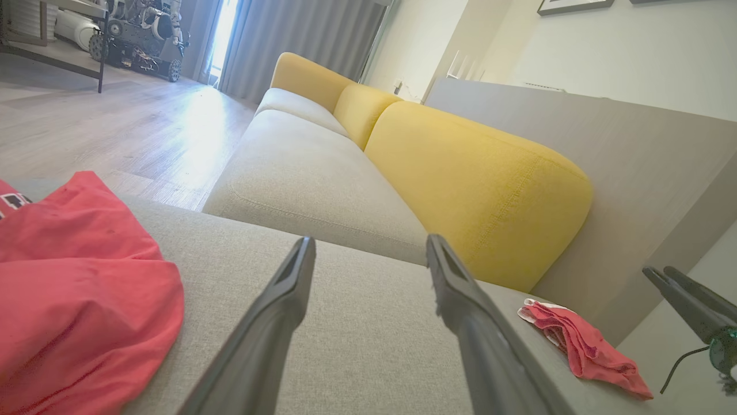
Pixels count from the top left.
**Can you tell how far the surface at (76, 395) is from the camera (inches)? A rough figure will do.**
It's about 5 inches away.

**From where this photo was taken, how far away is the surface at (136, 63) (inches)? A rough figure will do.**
Somewhere near 94 inches.

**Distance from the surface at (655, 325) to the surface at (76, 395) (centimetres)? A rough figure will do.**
120 centimetres

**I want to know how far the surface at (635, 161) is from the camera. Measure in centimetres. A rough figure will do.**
Roughly 71 centimetres.

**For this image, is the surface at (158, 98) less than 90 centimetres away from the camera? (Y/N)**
N

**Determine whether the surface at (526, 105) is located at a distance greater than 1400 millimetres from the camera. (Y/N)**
N

